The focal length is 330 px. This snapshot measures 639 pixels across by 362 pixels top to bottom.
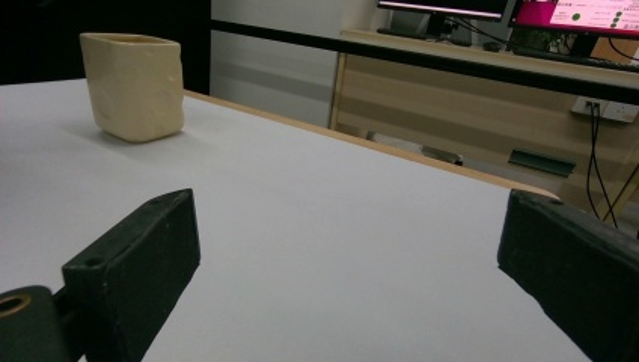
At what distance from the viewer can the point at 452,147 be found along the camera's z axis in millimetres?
1415

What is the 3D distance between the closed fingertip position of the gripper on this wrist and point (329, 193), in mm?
218

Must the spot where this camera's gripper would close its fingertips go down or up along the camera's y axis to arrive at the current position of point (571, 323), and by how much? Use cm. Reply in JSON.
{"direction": "down", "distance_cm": 2.3}

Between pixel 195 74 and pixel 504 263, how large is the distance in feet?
4.88

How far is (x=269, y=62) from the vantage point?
164.9cm

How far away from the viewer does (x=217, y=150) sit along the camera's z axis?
0.39 metres

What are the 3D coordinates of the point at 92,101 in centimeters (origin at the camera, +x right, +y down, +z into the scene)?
(-26.1, -9.3, 37.6)

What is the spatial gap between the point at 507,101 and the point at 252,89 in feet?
3.96

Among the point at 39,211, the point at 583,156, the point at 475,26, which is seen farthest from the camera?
the point at 475,26

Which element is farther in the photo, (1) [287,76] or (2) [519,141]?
(1) [287,76]

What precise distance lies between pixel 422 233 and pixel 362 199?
6.8 centimetres

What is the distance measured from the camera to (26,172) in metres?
0.29

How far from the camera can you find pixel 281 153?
0.41m

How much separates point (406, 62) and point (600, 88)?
529mm

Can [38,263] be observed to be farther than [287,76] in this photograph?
No

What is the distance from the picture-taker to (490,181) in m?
0.46

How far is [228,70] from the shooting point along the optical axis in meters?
1.79

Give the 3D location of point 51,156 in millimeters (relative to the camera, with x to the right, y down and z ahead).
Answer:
(-267, -26, 325)

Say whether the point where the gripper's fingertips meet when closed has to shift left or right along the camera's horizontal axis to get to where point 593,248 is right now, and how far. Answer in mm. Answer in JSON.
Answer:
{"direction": "right", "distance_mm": 47}

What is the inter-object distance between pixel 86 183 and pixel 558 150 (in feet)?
4.80

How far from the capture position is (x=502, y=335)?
19.7 centimetres

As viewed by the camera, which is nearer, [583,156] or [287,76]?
[583,156]

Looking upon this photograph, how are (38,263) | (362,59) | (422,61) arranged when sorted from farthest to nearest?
(362,59) → (422,61) → (38,263)

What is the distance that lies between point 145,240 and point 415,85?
1464 millimetres

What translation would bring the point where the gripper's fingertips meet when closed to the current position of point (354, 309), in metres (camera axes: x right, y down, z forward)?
(0.014, 0.071, 0.088)

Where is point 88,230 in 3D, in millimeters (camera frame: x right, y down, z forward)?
(-165, 35, 234)

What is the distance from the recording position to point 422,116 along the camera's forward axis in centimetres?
142.8
